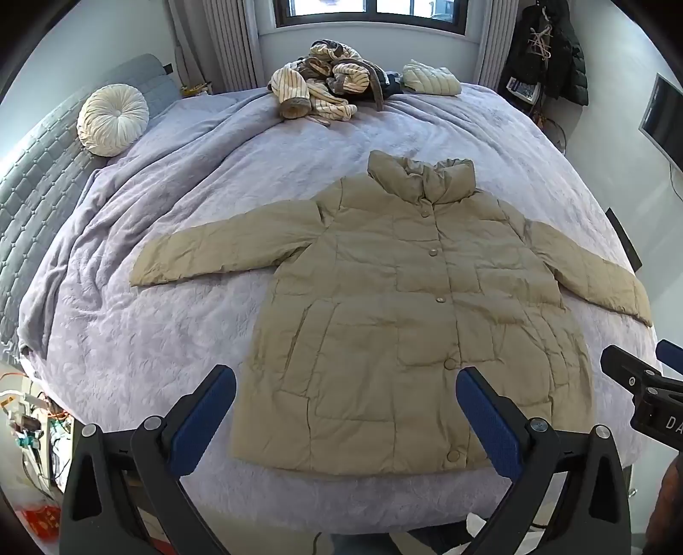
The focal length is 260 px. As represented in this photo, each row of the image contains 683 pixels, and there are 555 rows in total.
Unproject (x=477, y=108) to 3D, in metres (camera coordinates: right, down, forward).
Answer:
(0.570, -0.780, 0.816)

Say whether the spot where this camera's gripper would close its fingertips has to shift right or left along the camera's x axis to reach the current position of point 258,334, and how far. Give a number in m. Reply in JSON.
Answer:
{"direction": "left", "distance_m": 0.117}

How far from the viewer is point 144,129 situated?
71.1cm

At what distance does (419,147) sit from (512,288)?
48.1cm

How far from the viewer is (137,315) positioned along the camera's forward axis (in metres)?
0.398

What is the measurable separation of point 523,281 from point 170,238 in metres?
0.700

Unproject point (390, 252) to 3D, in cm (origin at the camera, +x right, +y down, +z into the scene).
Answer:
(7.6, -6.3, 42.4)

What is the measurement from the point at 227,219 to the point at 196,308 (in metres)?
0.202

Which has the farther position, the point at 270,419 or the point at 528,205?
the point at 528,205

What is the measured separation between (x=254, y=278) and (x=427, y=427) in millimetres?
346

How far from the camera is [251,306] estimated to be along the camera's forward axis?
40.2 cm

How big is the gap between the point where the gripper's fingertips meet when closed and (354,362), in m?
0.192

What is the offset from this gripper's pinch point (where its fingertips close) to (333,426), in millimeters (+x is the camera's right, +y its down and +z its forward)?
(-12, 118, 140)

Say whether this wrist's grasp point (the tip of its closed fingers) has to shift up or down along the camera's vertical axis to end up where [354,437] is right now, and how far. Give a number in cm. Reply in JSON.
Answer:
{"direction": "down", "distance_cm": 12.9}

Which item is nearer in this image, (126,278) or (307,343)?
(307,343)

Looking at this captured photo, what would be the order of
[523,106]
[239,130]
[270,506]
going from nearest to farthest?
[270,506], [239,130], [523,106]

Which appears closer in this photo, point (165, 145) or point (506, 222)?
point (506, 222)

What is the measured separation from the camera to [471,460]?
238 millimetres

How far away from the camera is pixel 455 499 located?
23.0 cm

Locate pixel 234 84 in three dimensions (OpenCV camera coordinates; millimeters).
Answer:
(-775, -1466, 1325)

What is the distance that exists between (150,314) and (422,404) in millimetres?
483

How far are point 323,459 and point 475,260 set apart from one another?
380 mm

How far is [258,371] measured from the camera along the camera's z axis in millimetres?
316

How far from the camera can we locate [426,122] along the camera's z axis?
721 mm

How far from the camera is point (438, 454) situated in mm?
244

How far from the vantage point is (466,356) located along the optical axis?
1.020ft

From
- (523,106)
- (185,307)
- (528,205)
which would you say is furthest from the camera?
(523,106)
